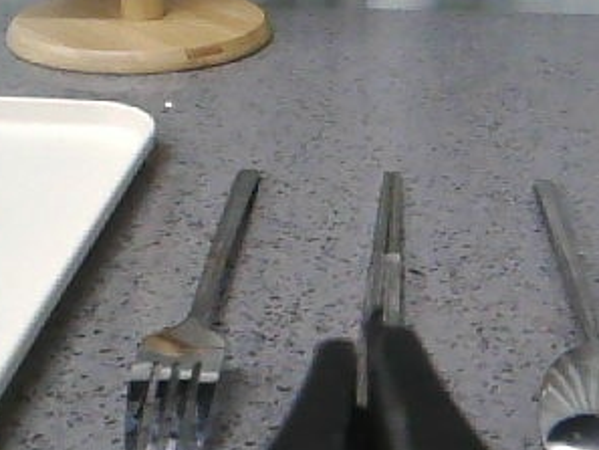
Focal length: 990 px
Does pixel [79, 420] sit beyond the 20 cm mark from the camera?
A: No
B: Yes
B: Yes
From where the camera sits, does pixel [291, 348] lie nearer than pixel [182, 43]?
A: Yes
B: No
A: Yes
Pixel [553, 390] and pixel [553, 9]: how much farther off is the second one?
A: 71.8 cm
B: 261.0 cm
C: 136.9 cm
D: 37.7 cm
D: 37.7 cm
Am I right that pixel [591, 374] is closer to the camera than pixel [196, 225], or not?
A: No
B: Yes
B: Yes
